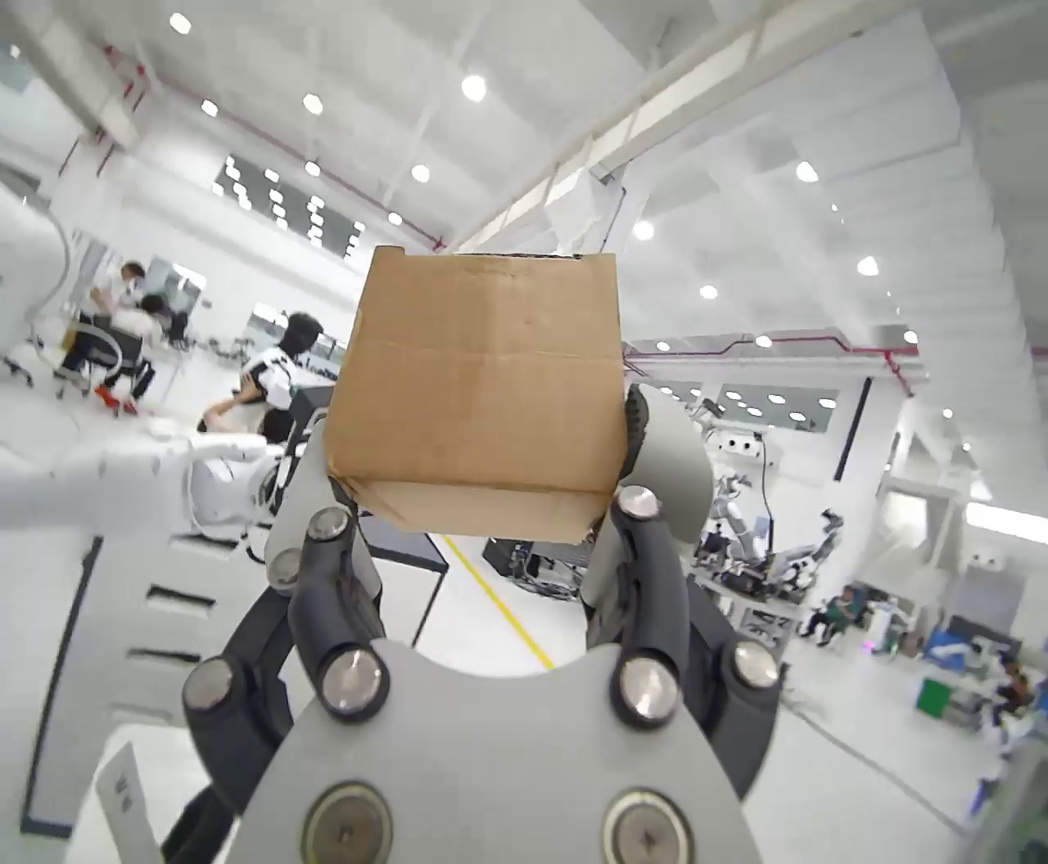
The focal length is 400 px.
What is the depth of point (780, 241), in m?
4.194
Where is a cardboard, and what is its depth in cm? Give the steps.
Pixel: (478, 415)
Endpoints: (335, 389), (622, 399)
Apparent span = √((622 − 335)² + (399 − 389)²) = 287 px
Physical span ≈ 7.7 cm
Depth = focal length × physical span ÷ apparent span = 400 × 7.7 ÷ 287 = 10.7 cm
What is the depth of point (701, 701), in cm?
6.9
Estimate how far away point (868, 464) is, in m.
5.001
